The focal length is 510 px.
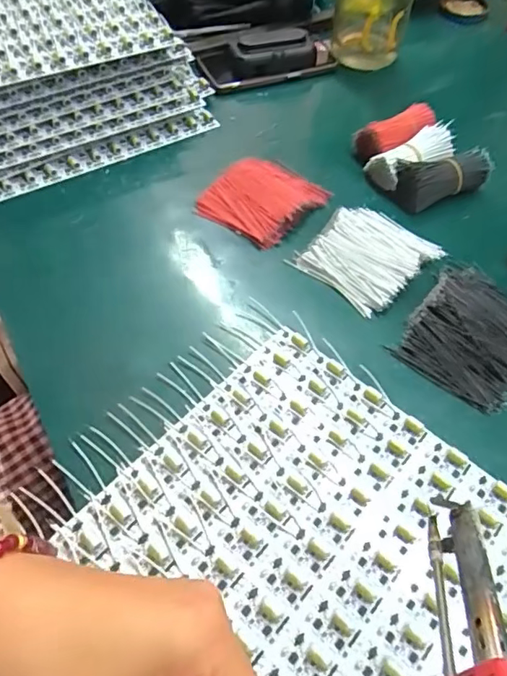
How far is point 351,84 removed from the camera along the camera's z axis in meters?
0.625

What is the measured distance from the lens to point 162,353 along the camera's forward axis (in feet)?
1.301

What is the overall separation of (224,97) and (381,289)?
1.040ft

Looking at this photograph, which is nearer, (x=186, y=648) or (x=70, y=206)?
(x=186, y=648)

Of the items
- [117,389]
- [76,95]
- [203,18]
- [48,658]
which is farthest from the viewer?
[203,18]

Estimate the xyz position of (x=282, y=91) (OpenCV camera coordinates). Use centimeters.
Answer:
(3.5, -29.8, 62.1)

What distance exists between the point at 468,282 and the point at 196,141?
0.319m

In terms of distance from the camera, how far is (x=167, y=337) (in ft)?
1.342

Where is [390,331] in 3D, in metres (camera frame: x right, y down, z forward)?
(0.111, -0.006, 0.418)

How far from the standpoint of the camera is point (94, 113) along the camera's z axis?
0.513 metres

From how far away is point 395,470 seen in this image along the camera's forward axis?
0.352 metres

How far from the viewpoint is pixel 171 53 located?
534 mm

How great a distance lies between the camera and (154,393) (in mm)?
375

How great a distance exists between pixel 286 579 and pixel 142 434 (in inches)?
5.23

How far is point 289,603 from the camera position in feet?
0.992

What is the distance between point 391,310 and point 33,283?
305 mm

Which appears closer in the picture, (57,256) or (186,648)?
(186,648)

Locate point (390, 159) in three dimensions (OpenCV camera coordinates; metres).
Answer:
(0.134, -0.174, 0.504)

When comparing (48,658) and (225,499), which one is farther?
(225,499)

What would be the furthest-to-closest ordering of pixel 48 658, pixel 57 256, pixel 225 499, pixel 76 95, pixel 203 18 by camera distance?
1. pixel 203 18
2. pixel 76 95
3. pixel 57 256
4. pixel 225 499
5. pixel 48 658

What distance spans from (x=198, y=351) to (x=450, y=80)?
472 mm

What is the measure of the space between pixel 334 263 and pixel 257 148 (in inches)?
7.93

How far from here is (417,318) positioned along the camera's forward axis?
420 millimetres
